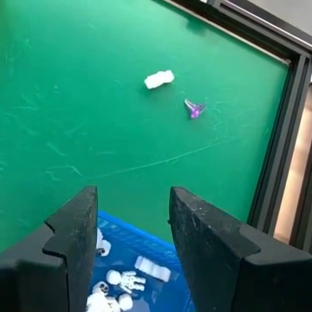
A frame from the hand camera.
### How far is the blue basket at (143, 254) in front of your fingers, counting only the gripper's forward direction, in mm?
I'd say 115 mm.

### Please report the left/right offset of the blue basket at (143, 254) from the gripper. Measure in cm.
My estimate is 1.5 cm right.

